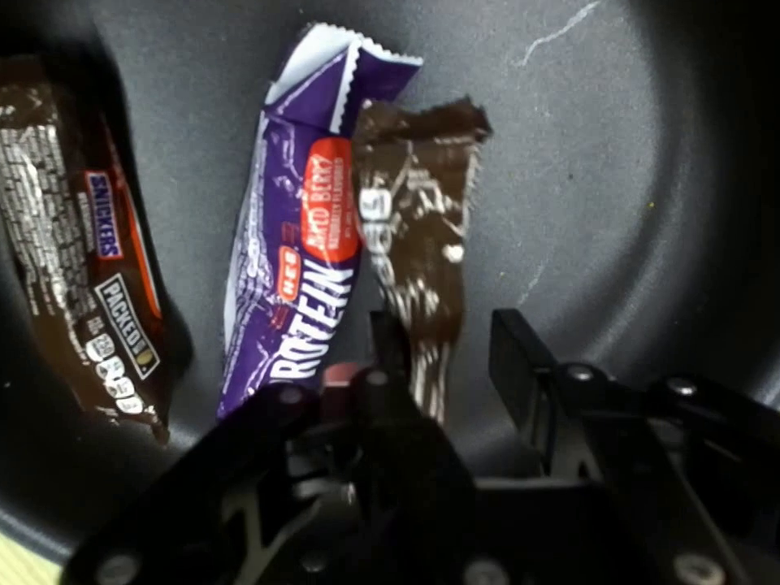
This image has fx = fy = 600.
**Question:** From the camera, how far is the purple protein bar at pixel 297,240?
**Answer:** 17.6 cm, roughly.

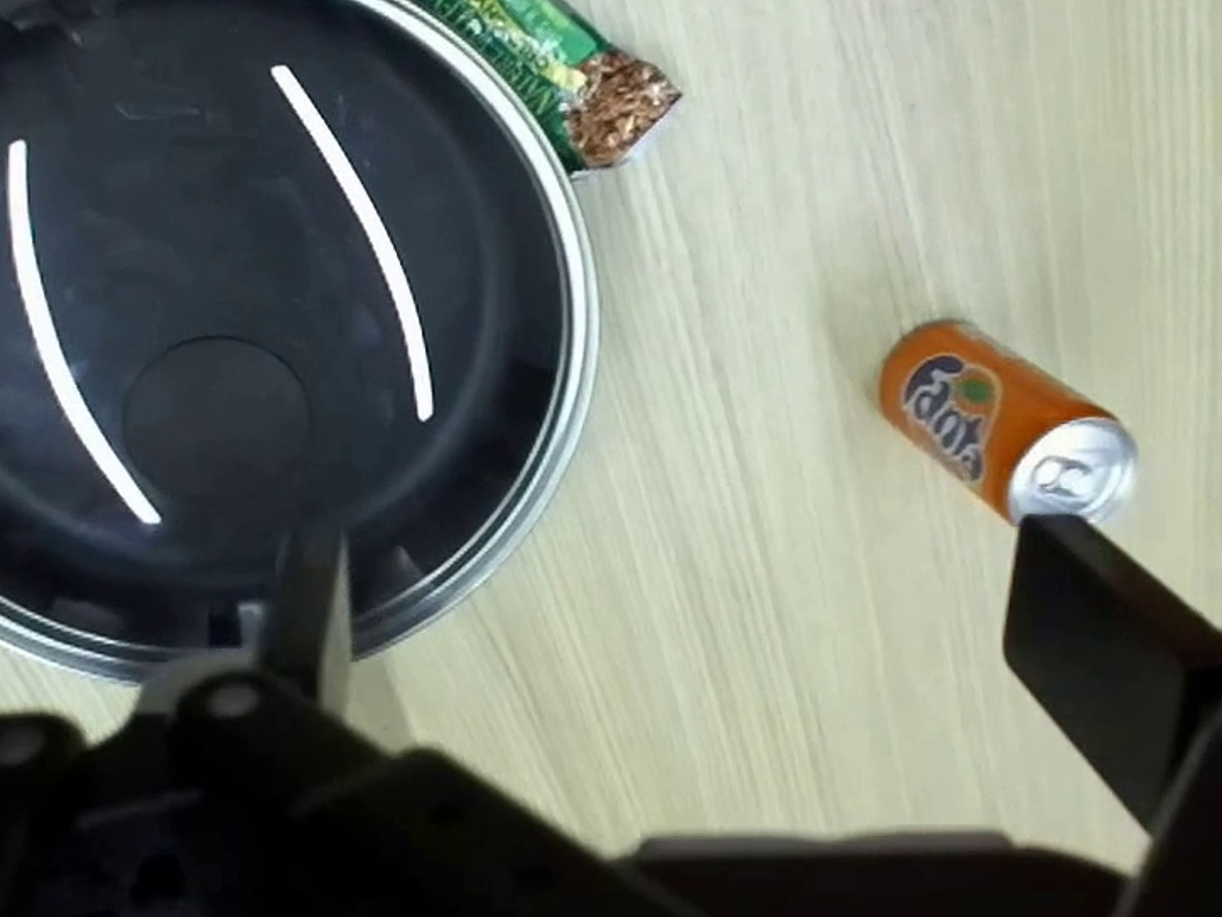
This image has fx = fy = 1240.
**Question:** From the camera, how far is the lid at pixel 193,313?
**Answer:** 49.0 cm, roughly.

